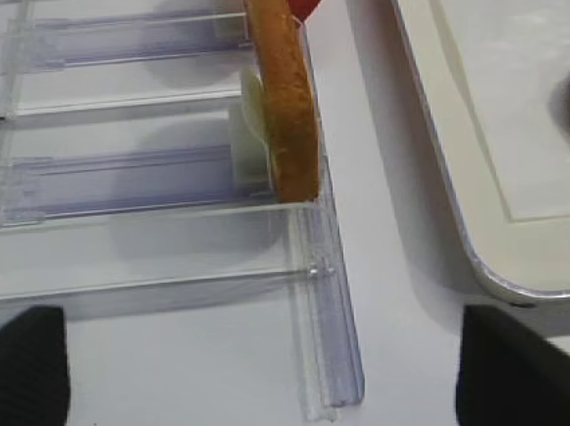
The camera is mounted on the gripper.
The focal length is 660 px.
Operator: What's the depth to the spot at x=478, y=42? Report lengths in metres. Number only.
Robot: 0.392
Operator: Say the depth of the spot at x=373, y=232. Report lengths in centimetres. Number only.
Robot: 32.6
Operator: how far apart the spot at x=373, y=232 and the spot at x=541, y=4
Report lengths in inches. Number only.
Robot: 7.7
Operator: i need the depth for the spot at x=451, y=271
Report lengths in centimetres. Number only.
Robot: 31.4
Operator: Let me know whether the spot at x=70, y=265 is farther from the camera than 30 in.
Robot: no
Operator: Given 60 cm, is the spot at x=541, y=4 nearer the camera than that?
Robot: yes
